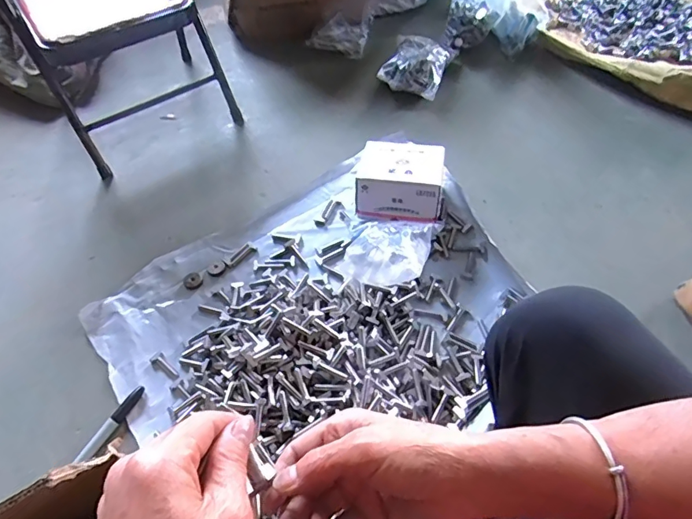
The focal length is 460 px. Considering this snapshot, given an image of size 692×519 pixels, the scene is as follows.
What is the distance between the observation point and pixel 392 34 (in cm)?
121.5

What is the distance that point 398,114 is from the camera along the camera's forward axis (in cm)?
104.3

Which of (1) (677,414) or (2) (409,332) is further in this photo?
(2) (409,332)

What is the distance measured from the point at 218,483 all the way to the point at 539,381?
231 millimetres

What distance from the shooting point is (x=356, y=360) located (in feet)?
2.19

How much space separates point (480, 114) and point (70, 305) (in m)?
0.91

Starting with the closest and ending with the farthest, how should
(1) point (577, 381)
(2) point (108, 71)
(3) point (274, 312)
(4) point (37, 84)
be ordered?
(1) point (577, 381) < (3) point (274, 312) < (4) point (37, 84) < (2) point (108, 71)

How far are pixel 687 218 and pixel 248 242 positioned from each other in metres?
0.82

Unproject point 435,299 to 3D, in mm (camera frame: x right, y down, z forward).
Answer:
(148, 66, 765)

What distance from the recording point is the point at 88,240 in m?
0.88

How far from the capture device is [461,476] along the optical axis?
0.25 m

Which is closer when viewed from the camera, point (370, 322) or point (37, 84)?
point (370, 322)

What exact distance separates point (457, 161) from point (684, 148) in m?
0.46

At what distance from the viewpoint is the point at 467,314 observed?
0.75 meters

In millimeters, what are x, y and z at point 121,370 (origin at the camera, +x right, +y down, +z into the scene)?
(-349, 172, 719)

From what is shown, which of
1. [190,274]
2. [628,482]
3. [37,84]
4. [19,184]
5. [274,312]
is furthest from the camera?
[37,84]

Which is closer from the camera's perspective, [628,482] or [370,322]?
[628,482]

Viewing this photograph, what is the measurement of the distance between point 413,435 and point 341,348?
0.42 m

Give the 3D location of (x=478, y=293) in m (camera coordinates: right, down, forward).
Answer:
(0.222, 0.057, 0.777)

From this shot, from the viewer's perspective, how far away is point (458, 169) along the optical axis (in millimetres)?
904

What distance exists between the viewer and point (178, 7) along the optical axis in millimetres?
854

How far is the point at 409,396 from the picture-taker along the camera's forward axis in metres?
0.66

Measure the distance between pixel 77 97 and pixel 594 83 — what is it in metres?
1.21
